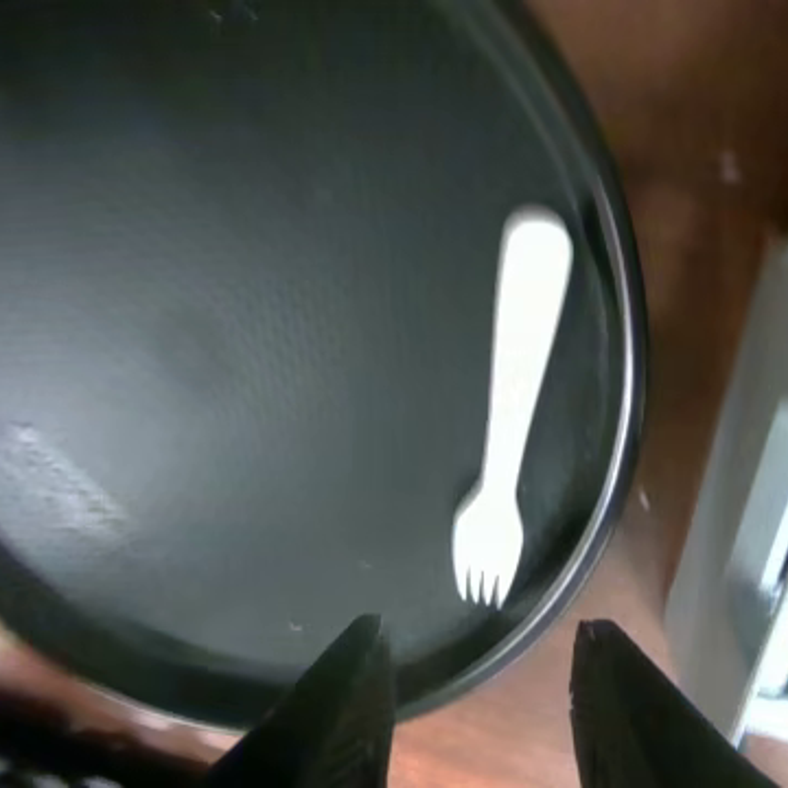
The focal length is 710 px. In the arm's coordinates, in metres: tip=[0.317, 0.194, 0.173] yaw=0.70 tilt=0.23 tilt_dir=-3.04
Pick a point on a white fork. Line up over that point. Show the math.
White fork: pixel (535, 263)
Where the gripper would land: (578, 345)
Offset right in the picture ≈ -0.017 m
Offset up in the picture ≈ 0.029 m
Picture right, in the arm's axes = (cos(yaw), sin(yaw)) = (cos(0.70), sin(0.70)) = (0.765, 0.644)
Picture up, in the arm's axes = (-sin(yaw), cos(yaw)) = (-0.644, 0.765)
Move = offset right · picture right + offset up · picture up = -0.017 · (0.765, 0.644) + 0.029 · (-0.644, 0.765) = (-0.032, 0.011) m
New position = tip + move = (0.317, 0.194) + (-0.032, 0.011) = (0.285, 0.205) m
Distance to move = √((-0.032)² + 0.011²) = 0.034 m
Lined up before moving (within 0.02 m)? 0.034 ≥ 0.02, so no
